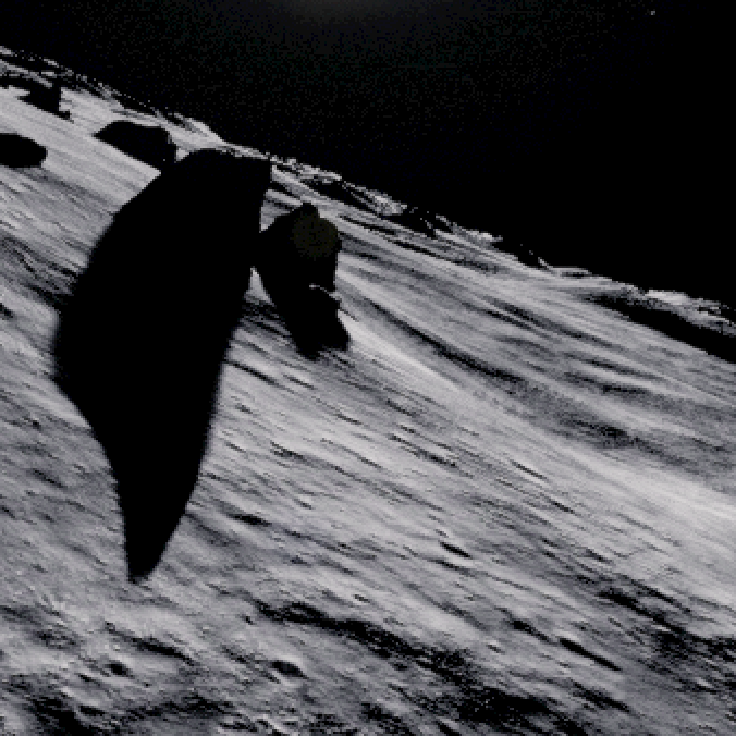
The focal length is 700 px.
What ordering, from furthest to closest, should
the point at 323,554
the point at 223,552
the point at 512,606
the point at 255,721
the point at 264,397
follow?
the point at 264,397 > the point at 512,606 > the point at 323,554 > the point at 223,552 > the point at 255,721

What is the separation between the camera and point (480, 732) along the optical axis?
37.5 ft

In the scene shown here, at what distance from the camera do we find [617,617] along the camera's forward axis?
18298 millimetres

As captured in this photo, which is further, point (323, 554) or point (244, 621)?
point (323, 554)

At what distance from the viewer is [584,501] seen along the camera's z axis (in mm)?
27473

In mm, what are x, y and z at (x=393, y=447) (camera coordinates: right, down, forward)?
(725, 2589, 22689)

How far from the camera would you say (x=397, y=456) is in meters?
22.1

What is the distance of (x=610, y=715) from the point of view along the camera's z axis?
13852mm

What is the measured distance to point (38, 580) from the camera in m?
9.93

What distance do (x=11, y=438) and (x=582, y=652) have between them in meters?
12.7

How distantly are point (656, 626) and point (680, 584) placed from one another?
464 cm

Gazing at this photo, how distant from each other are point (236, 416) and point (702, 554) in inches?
784

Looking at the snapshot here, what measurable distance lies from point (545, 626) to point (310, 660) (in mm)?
6963

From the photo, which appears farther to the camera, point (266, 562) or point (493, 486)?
point (493, 486)

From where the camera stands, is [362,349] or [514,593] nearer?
[514,593]

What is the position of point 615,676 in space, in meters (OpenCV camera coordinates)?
(5.17, 6.56, 15.37)

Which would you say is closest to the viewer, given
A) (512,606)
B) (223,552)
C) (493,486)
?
(223,552)

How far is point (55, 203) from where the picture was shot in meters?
31.4

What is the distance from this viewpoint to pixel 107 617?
392 inches

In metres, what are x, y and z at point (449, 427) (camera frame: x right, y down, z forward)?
(3.15, 2.42, 28.31)

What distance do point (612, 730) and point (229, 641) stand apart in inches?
299

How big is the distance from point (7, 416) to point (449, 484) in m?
13.1

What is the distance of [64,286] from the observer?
71.8 feet
